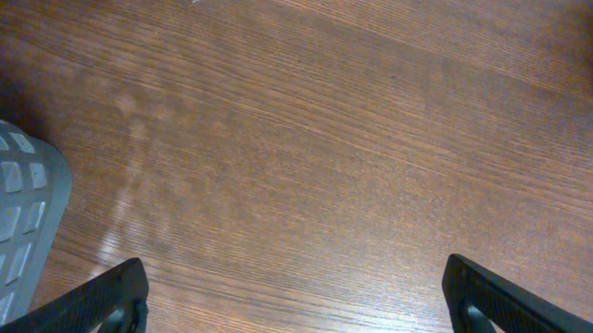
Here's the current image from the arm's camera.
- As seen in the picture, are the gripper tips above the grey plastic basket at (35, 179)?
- No.
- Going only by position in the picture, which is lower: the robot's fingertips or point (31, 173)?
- In the picture, the robot's fingertips appear lower than point (31, 173).
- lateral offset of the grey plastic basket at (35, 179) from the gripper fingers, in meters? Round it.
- That's 0.18m left.
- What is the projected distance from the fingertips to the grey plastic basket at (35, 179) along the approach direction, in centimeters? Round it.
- About 11cm.
